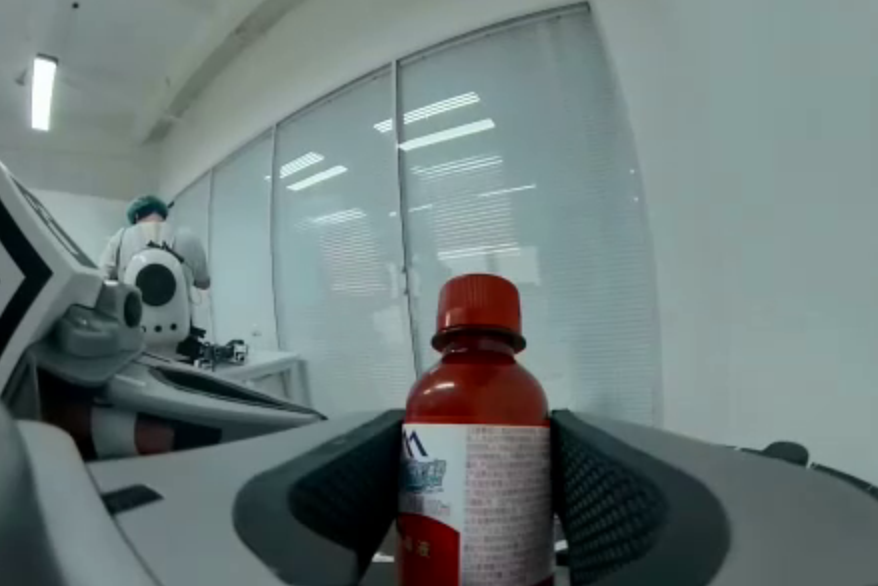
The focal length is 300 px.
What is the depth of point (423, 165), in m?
1.443
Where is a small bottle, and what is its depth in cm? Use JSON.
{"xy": [475, 501], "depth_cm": 7.6}
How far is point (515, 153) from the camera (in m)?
1.289
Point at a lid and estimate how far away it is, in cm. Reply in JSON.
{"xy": [475, 301], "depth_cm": 10.4}
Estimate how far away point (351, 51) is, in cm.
159.9
